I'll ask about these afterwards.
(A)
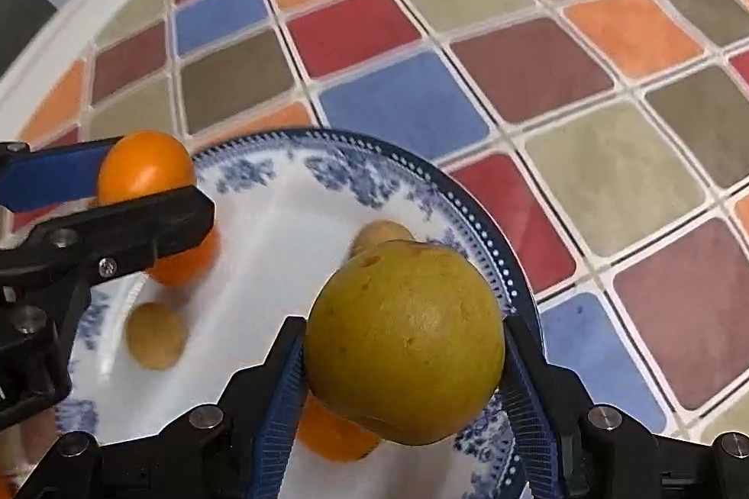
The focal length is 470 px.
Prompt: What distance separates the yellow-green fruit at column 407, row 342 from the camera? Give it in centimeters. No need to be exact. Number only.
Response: 9

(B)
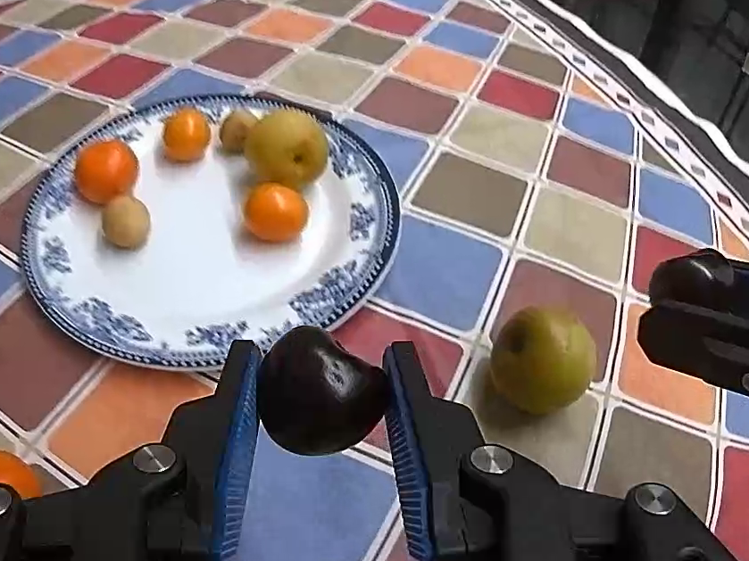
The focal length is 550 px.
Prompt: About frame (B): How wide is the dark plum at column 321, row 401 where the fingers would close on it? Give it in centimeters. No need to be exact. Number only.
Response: 3

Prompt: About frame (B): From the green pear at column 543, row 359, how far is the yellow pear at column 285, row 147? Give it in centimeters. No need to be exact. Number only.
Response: 18

